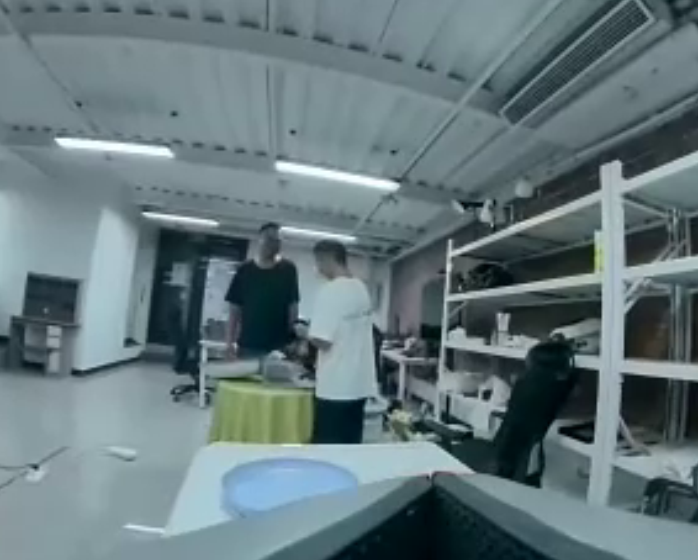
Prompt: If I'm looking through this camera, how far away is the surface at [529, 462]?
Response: Estimated at 152.6 centimetres.

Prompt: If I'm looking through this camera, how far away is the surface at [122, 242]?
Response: Estimated at 595.9 centimetres.

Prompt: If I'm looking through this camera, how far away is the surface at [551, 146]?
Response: Estimated at 296.7 centimetres.

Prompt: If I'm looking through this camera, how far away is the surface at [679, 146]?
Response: Estimated at 165.2 centimetres.

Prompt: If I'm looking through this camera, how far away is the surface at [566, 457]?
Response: Estimated at 219.1 centimetres.

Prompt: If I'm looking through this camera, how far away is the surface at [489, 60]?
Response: Estimated at 219.5 centimetres.

